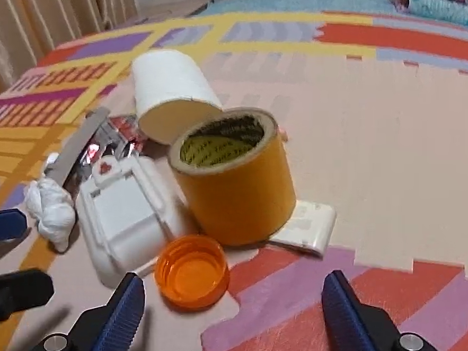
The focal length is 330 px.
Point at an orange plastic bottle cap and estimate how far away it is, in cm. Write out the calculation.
Location: (192, 272)
Endpoints: (157, 284), (226, 263)
Span in the image = √((226 − 157)² + (284 − 263)²) = 72 px
Real span ≈ 3.1 cm
Depth = focal length × real span / span in the image = 330 × 3.1 / 72 = 14.2 cm
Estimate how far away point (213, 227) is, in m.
0.137
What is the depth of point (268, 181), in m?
0.124
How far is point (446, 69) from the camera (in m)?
0.219
